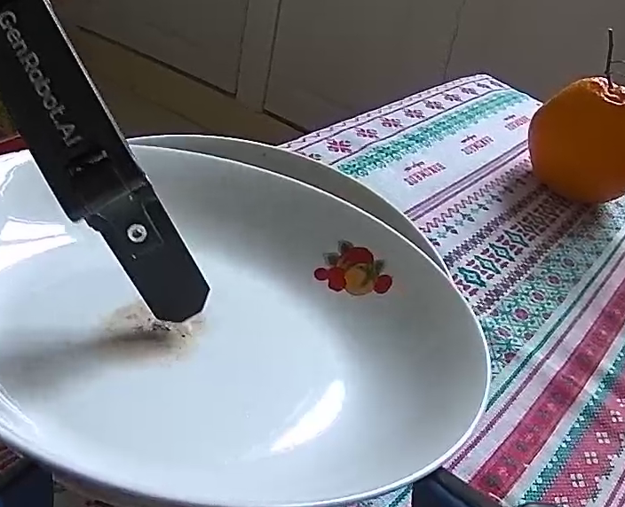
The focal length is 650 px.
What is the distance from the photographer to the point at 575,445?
0.821 ft

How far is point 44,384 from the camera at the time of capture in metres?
0.147

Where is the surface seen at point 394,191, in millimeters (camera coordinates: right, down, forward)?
(46, -35, 368)

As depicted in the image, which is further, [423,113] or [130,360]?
[423,113]

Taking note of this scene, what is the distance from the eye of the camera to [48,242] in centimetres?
18.7

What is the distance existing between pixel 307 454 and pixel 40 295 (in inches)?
3.35

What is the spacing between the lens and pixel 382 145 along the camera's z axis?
400mm

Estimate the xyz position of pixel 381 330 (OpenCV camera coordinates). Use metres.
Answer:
(0.020, 0.022, 0.192)

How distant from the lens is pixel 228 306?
195 millimetres

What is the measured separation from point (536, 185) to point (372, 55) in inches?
33.90

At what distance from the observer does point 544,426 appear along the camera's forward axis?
10.01 inches

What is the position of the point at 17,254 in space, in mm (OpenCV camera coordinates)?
(-84, -1, 177)

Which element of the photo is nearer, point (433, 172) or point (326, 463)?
point (326, 463)

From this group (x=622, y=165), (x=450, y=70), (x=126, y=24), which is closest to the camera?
(x=622, y=165)

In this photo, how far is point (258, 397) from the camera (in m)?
0.167

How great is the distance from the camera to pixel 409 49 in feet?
3.803

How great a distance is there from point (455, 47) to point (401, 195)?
83.1 centimetres

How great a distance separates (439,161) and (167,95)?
1287mm

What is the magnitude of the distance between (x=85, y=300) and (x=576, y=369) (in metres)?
0.219

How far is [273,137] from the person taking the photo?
1437mm

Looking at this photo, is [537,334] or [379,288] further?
[537,334]

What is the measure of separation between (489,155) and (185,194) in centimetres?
27.0

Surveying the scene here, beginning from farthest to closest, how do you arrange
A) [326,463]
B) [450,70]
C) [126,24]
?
[126,24] > [450,70] > [326,463]
